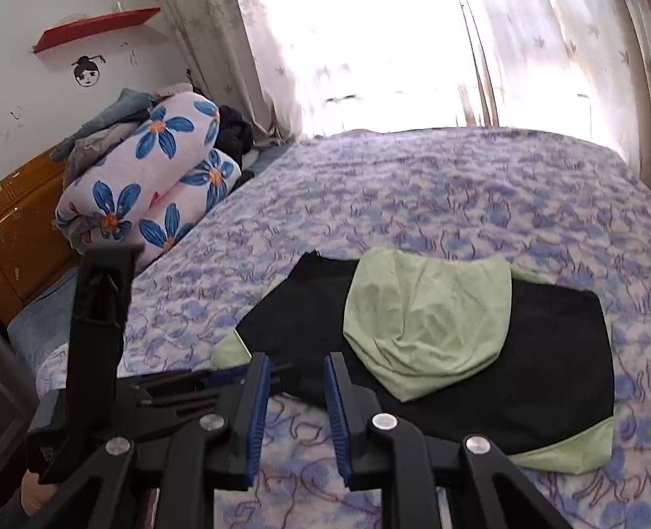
* **viewer distance to the rolled quilt near x=152, y=174:** 78.6 cm
* **viewer distance to point x=384, y=122:** 139.3 cm
* **viewer distance to point x=280, y=287:** 57.9 cm
* **viewer distance to point x=55, y=386:** 45.0 cm
* **viewer distance to point x=242, y=312:** 56.2 cm
* **viewer distance to point x=351, y=259:** 62.3 cm
* **more distant: point x=279, y=19 or point x=221, y=436:** point x=279, y=19
* **estimated 3D distance, point x=242, y=312 to the rolled quilt near x=152, y=174:** 54.6 cm
